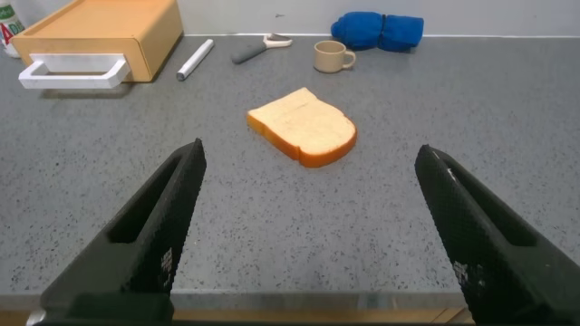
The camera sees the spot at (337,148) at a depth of 360 mm.
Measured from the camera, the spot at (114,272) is 66 mm away.
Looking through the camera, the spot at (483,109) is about 448 mm away.
